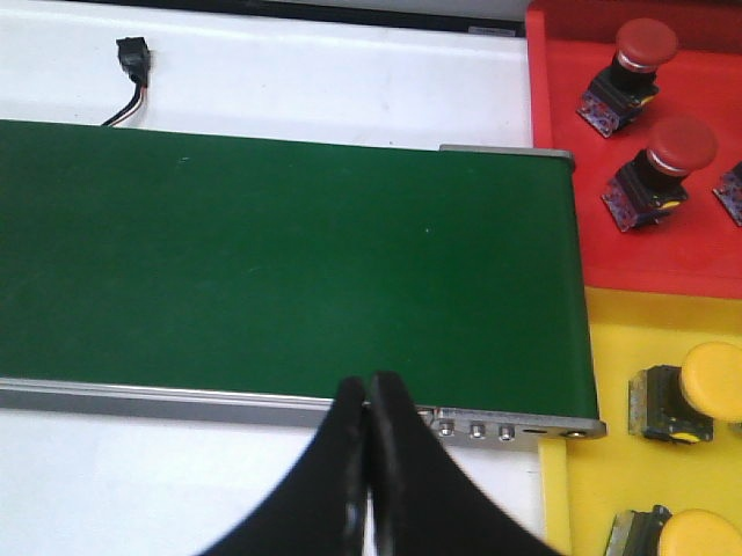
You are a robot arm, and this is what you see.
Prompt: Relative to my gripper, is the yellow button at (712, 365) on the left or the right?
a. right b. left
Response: a. right

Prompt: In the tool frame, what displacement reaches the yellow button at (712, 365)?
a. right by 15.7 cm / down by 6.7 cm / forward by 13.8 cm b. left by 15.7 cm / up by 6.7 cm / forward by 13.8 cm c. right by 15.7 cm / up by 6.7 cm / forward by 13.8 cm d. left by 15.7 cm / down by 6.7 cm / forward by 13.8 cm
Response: a. right by 15.7 cm / down by 6.7 cm / forward by 13.8 cm

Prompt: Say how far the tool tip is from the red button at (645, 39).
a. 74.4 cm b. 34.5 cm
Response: b. 34.5 cm

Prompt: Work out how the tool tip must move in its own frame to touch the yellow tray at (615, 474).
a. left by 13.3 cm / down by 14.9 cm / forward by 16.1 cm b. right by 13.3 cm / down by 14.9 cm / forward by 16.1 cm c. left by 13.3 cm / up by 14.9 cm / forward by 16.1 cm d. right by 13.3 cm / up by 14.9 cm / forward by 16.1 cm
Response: b. right by 13.3 cm / down by 14.9 cm / forward by 16.1 cm

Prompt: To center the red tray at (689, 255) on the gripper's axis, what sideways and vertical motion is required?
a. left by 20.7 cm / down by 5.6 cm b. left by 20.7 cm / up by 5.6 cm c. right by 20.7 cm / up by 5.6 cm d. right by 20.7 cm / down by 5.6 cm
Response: d. right by 20.7 cm / down by 5.6 cm

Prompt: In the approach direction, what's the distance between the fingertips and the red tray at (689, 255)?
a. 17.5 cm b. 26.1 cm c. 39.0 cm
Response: b. 26.1 cm

